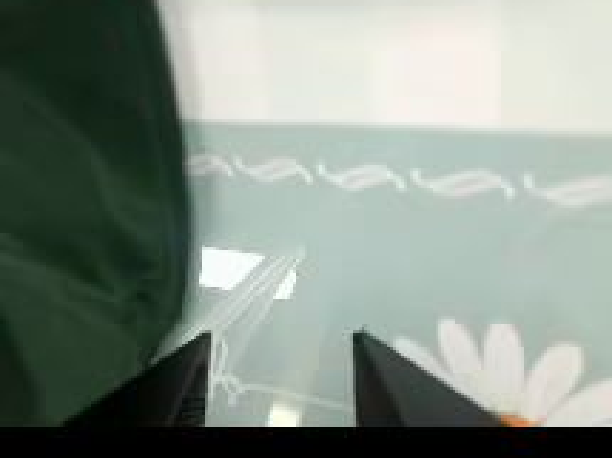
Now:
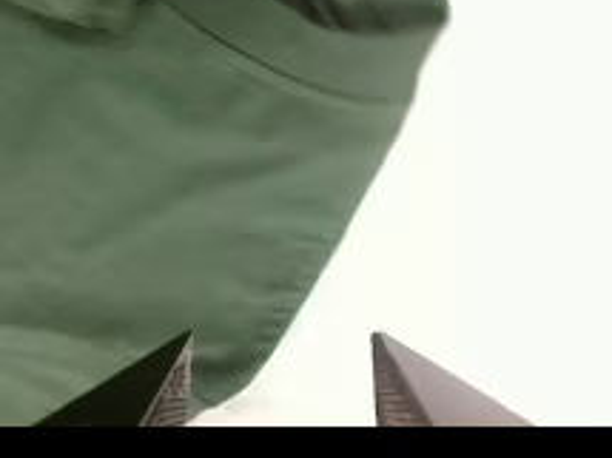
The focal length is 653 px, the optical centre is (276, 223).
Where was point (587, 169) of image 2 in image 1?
[483, 34]
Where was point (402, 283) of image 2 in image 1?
[330, 184]
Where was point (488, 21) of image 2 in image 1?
out of view
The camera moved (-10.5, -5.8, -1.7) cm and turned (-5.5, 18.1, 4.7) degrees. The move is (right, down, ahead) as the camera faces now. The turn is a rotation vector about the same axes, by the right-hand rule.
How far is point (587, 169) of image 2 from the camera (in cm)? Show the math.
In image 1: (483, 34)
Lens distortion: small
Corrected for the turn = (483, 34) rotated by (5.5, -18.1, -4.7) degrees = (255, -34)
Parallax in x = 255 - 587 = -332 px
Pixels from centre = 255 - 276 = -21 px
Depth = (focal length * move right - pixels from centre * move ahead) / parallax = (653 * (-10.5) - (-21) * (-1.7)) / (-332) = (-6856.5 - 35.7) / (-332) = -6892.2 / (-332) = 20.8 cm
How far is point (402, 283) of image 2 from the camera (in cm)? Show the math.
In image 1: (330, 184)
Lens distortion: small
Corrected for the turn = (330, 184) rotated by (5.5, -18.1, -4.7) degrees = (114, 123)
Parallax in x = 114 - 402 = -288 px
Pixels from centre = 114 - 276 = -162 px
Depth = (focal length * move right - pixels from centre * move ahead) / parallax = (653 * (-10.5) - (-162) * (-1.7)) / (-288) = (-6856.5 - 275.4) / (-288) = -7131.9 / (-288) = 24.8 cm
